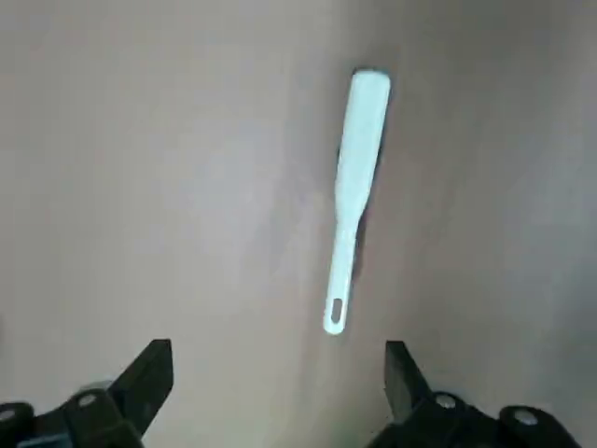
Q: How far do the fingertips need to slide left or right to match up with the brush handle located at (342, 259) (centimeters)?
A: Just about 5.2 cm right.
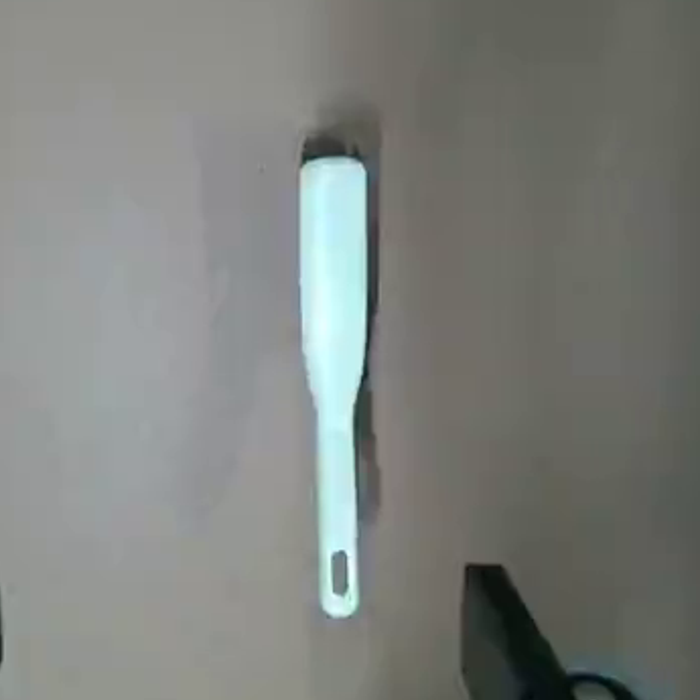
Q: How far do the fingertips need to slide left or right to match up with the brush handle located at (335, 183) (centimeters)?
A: Just about 3.6 cm right.
